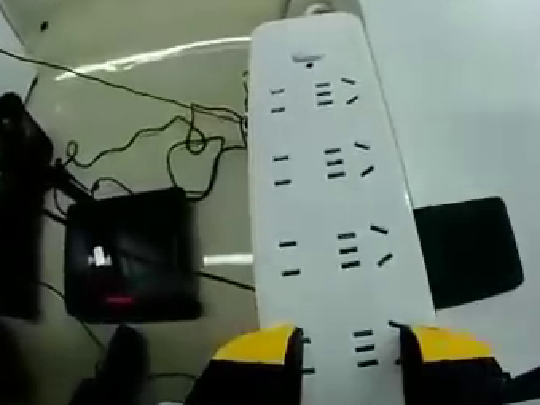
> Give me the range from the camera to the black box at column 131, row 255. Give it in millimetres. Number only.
903
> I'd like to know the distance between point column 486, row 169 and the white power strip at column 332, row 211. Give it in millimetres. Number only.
92
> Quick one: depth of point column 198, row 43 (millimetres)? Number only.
1269
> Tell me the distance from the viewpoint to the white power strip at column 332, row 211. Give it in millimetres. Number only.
143
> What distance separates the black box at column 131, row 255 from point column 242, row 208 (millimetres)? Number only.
365
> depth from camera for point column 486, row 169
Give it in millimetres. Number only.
153
